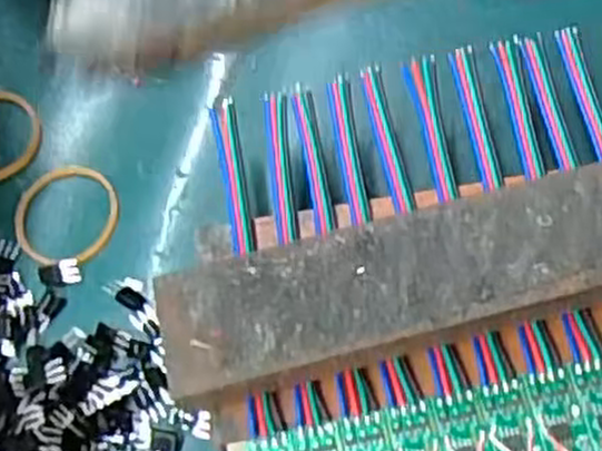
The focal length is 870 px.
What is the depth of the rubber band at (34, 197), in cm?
26.5
